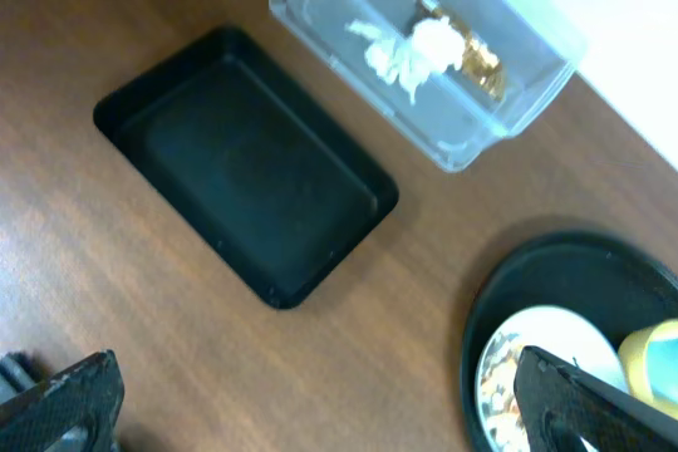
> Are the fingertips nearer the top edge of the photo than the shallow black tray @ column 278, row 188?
Nope.
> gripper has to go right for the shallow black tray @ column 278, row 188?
nope
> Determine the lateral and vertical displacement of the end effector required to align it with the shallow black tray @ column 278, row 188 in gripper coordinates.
It's 48 mm to the left and 84 mm down in the gripper's frame.
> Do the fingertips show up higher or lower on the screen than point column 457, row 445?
The fingertips are higher in the photo.
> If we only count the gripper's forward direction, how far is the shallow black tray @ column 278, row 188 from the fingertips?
Estimated 340 mm.
